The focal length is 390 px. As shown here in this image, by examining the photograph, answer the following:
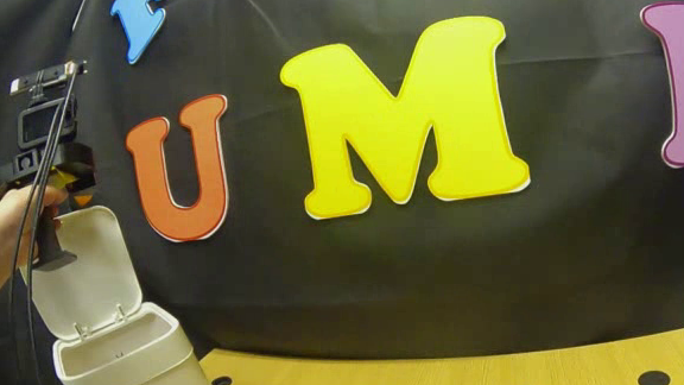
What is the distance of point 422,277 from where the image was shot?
1.858 feet

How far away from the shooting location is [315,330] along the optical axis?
68.6 centimetres

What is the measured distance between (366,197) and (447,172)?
126 millimetres

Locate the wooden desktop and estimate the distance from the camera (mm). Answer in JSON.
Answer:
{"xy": [455, 384], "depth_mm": 550}

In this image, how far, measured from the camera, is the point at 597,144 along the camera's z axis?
41.6cm

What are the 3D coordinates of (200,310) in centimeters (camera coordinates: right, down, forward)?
(-32.6, 27.2, 75.3)

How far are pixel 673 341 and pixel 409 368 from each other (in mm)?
513

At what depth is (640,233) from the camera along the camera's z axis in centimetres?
42.2

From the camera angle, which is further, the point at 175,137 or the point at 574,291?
the point at 175,137

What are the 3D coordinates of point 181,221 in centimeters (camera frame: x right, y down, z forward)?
(-32.5, 5.5, 70.4)

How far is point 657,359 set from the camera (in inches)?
16.11

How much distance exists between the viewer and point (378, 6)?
0.49 m

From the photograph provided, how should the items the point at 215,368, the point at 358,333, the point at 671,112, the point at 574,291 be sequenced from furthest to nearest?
the point at 215,368, the point at 358,333, the point at 574,291, the point at 671,112

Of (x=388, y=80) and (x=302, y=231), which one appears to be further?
(x=302, y=231)

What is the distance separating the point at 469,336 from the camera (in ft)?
1.90

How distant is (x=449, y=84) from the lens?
475mm

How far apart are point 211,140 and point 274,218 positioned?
19.4 centimetres

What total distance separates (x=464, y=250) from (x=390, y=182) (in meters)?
0.16
